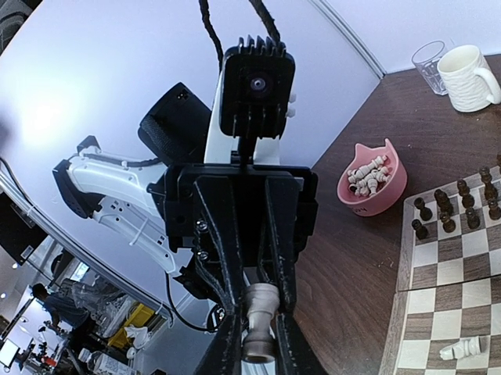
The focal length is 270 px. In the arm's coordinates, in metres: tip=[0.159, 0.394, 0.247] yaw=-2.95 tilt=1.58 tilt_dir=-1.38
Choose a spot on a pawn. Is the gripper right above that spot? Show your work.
Pawn: at (421, 232)
Spot straight below the gripper: (258, 327)
Gap right in the image: about 0.083 m
Gap up in the image: about 0.166 m
Image right, in the arm's axes = (cos(yaw), sin(yaw)) = (cos(-2.95), sin(-2.95)) = (-0.982, -0.190)
Image up, in the arm's axes = (-sin(yaw), cos(yaw)) = (0.190, -0.982)
Move = gap right * image right + gap up * image up = 0.083 * (-0.982, -0.190) + 0.166 * (0.190, -0.982) = (-0.050, -0.179) m
New position = tip + move = (0.159, 0.394) + (-0.050, -0.179) = (0.109, 0.215) m
Length of the move = sqrt((-0.050)^2 + (-0.179)^2) = 0.186 m
Lined up (within 0.02 m)? 0.186 >= 0.02, so no
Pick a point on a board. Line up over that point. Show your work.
Board: at (448, 296)
Spot straight below the gripper: (258, 327)
Gap right in the image: about 0.062 m
Gap up in the image: about 0.080 m
Image right, in the arm's axes = (cos(yaw), sin(yaw)) = (cos(-2.95), sin(-2.95)) = (-0.982, -0.190)
Image up, in the arm's axes = (-sin(yaw), cos(yaw)) = (0.190, -0.982)
Move = gap right * image right + gap up * image up = 0.062 * (-0.982, -0.190) + 0.080 * (0.190, -0.982) = (-0.046, -0.090) m
New position = tip + move = (0.159, 0.394) + (-0.046, -0.090) = (0.113, 0.304) m
Length of the move = sqrt((-0.046)^2 + (-0.090)^2) = 0.101 m
Lined up already (within 0.02 m)? 0.101 >= 0.02, so no
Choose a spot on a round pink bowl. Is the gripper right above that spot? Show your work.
Round pink bowl: at (364, 206)
Spot straight below the gripper: (258, 327)
Gap right in the image: about 0.043 m
Gap up in the image: about 0.292 m
Image right, in the arm's axes = (cos(yaw), sin(yaw)) = (cos(-2.95), sin(-2.95)) = (-0.982, -0.190)
Image up, in the arm's axes = (-sin(yaw), cos(yaw)) = (0.190, -0.982)
Move = gap right * image right + gap up * image up = 0.043 * (-0.982, -0.190) + 0.292 * (0.190, -0.982) = (0.013, -0.295) m
New position = tip + move = (0.159, 0.394) + (0.013, -0.295) = (0.172, 0.099) m
Length of the move = sqrt(0.013^2 + (-0.295)^2) = 0.295 m
Lined up (within 0.02 m)? 0.295 >= 0.02, so no
